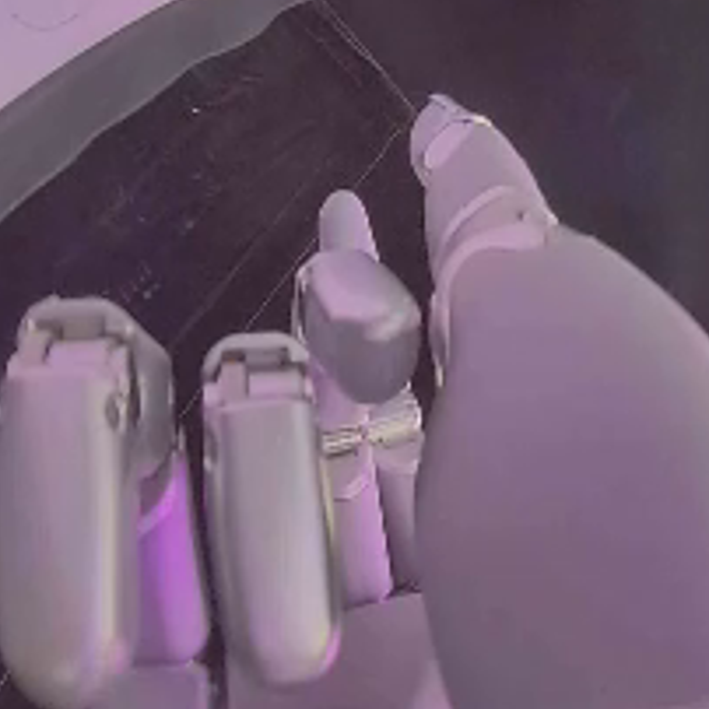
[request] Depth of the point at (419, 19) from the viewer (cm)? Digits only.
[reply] 98.9
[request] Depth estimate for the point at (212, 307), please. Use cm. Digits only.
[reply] 92.5
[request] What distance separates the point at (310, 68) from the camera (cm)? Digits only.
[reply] 101.8
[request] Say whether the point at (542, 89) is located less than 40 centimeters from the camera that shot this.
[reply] No
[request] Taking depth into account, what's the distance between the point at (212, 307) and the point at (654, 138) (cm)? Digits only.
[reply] 104.2
